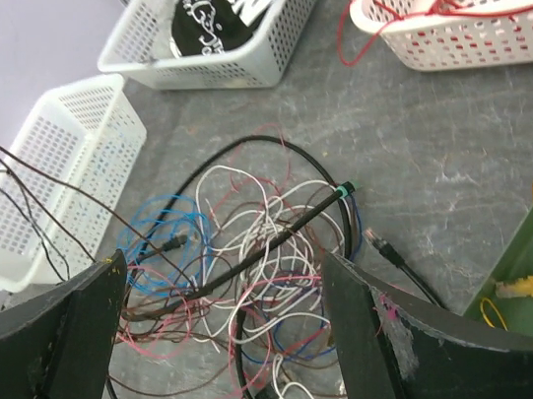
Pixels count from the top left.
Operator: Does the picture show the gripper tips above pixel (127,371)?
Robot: Yes.
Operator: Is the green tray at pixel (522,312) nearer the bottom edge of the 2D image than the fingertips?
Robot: Yes.
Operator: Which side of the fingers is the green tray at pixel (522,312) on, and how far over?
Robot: 220 millimetres to the right.
